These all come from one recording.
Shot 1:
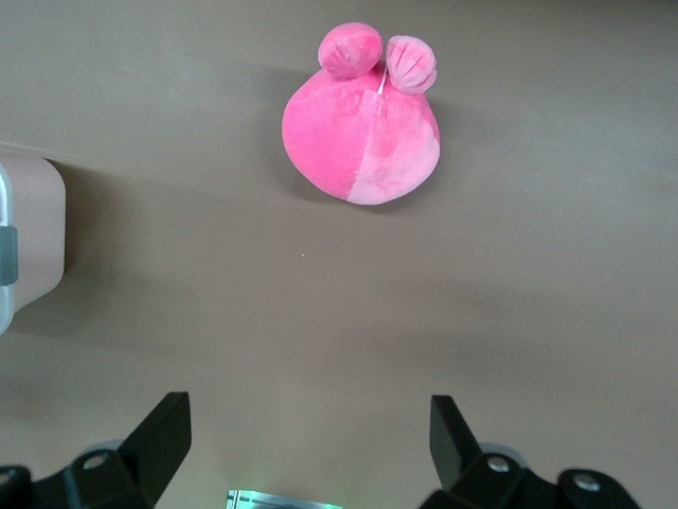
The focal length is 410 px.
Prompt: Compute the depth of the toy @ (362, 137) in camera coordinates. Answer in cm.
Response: 41.8 centimetres

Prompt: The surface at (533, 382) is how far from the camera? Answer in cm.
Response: 63.6 centimetres

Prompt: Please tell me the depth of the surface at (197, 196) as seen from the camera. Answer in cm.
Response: 56.8 centimetres

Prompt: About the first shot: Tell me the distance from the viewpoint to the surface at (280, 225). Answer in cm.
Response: 57.8 centimetres

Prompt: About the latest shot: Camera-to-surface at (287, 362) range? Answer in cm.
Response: 62.5 centimetres

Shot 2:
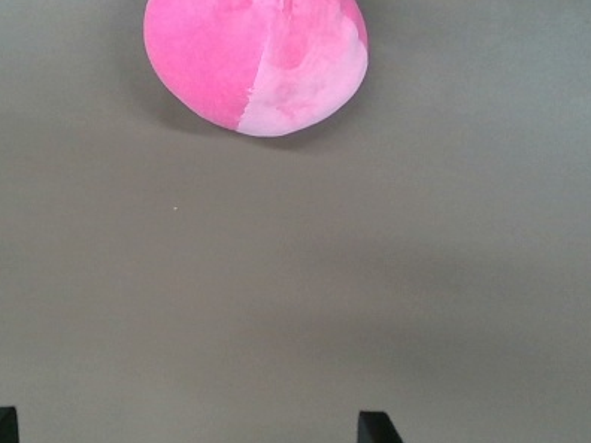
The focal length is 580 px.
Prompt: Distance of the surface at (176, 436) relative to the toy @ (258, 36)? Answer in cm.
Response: 45.0 centimetres

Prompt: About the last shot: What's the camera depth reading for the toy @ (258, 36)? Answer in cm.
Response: 41.2 centimetres

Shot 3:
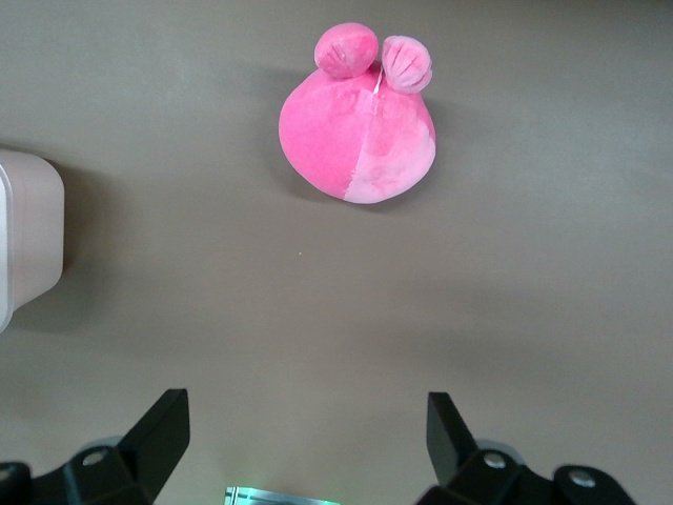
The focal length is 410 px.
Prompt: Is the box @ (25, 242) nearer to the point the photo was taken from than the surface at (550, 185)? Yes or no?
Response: yes

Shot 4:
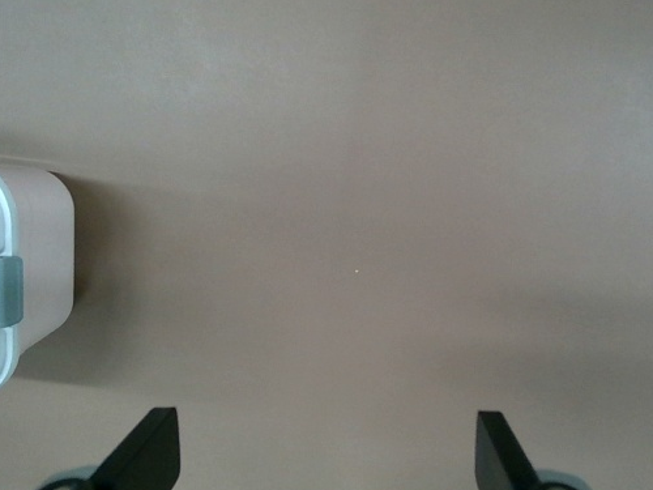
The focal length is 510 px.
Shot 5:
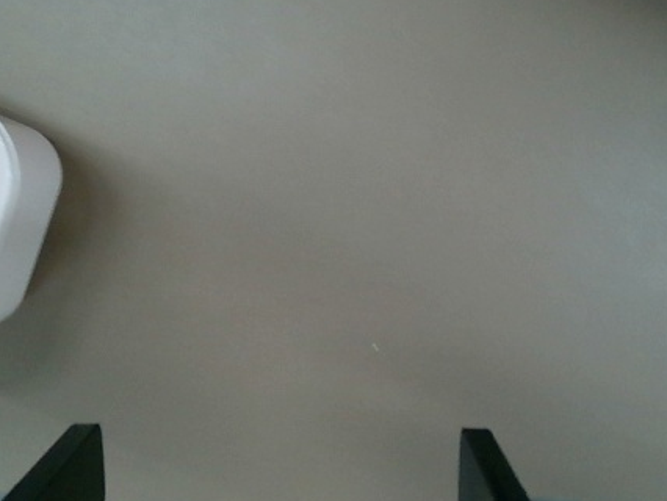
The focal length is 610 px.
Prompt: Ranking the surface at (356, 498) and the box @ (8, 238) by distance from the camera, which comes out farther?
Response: the surface at (356, 498)

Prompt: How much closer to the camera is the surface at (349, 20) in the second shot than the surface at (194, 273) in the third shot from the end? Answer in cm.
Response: 15.1 centimetres

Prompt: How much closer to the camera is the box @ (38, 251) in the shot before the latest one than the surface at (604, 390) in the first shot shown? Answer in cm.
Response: 11.4 centimetres

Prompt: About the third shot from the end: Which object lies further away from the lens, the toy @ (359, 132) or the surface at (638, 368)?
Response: the surface at (638, 368)

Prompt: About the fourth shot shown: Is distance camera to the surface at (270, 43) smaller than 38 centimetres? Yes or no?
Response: no

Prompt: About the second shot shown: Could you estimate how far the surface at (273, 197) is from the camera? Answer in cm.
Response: 58.5 centimetres

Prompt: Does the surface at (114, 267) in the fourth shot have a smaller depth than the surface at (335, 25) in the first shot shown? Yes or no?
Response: no

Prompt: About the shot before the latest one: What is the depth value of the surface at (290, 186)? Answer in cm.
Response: 58.0 centimetres

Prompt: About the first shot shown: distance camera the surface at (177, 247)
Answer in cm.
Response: 58.4 centimetres

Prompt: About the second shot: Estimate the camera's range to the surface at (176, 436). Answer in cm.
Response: 63.8 centimetres

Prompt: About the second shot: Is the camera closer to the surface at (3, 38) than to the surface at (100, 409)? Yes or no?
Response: yes

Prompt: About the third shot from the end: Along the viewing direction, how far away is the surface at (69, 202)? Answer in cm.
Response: 56.8 centimetres

